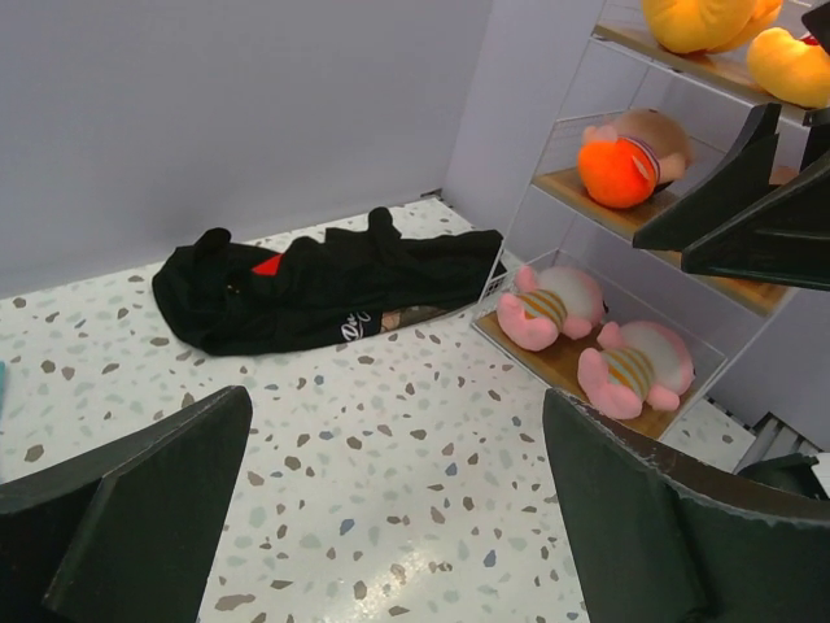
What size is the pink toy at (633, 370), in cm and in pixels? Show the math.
Real size: about 14.9 cm
Edges: (579, 370), (693, 370)
Size in pixels = 693 - 579 = 114 px
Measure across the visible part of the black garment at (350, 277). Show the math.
Real size: about 52.4 cm
Edges: (158, 303), (494, 258)
Size in pixels = sqrt((494 - 158)^2 + (303 - 258)^2) = 339 px
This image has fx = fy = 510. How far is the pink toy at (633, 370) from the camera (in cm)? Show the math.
Distance from the camera = focal length * real size / size in pixels = 510 * 14.9 / 114 = 66.7 cm
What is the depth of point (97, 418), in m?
0.517
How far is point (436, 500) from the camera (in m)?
0.535
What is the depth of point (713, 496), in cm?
7.1
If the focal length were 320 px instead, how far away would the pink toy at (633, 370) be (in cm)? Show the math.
Distance from the camera = focal length * real size / size in pixels = 320 * 14.9 / 114 = 41.8 cm
